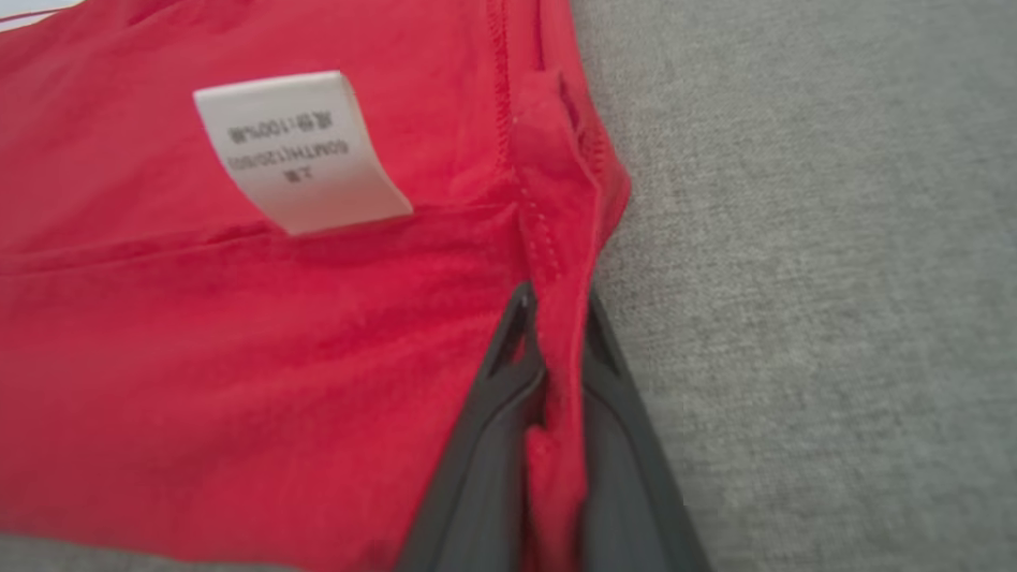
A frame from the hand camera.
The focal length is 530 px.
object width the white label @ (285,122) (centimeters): 2.5
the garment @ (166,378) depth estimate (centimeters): 9.7
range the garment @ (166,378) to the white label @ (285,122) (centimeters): 5.4
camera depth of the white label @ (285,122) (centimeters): 8.4
